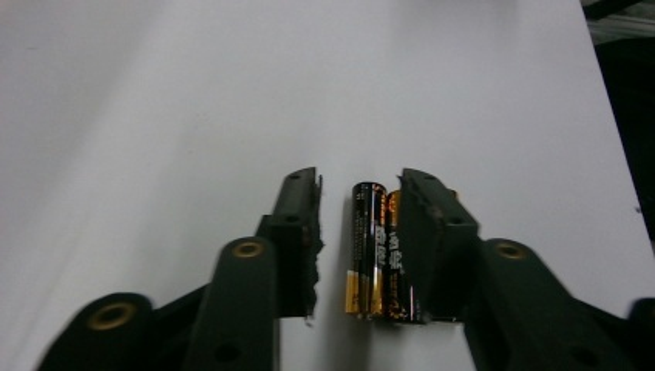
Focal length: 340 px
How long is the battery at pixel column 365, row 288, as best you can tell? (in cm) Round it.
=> 5cm.
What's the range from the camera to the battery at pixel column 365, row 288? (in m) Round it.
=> 0.11m.
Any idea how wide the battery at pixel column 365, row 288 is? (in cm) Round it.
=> 1cm.
